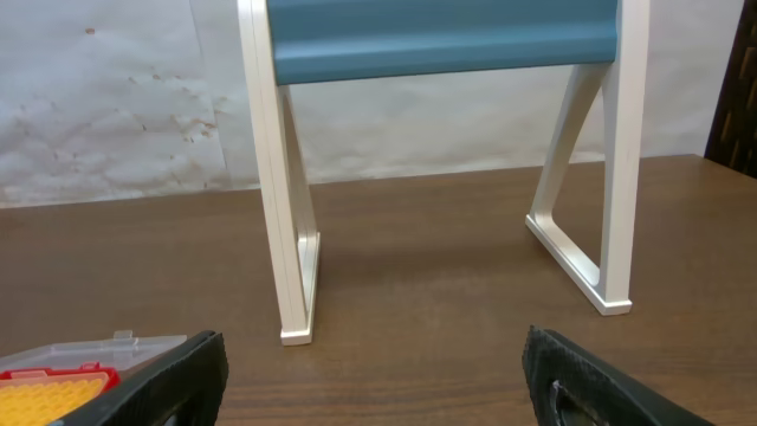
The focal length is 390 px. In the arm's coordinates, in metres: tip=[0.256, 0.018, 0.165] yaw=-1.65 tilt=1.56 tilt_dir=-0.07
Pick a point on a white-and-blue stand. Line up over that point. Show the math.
White-and-blue stand: at (438, 28)
Spot straight below the gripper: below the picture
Gap right in the picture ≈ 0.044 m
Gap up in the picture ≈ 0.251 m
Picture right, in the arm's axes = (cos(yaw), sin(yaw)) = (cos(-1.65), sin(-1.65)) = (-0.079, -0.997)
Picture up, in the arm's axes = (-sin(yaw), cos(yaw)) = (0.997, -0.079)
Move = gap right × picture right + gap up × picture up = 0.044 × (-0.079, -0.997) + 0.251 × (0.997, -0.079) = (0.247, -0.064) m
New position = tip + move = (0.256, 0.018) + (0.247, -0.064) = (0.503, -0.046) m
Length of the move = √(0.247² + (-0.064)²) = 0.255 m
Lined up before the move (within 0.02 m)? 0.255 ≥ 0.02, so no
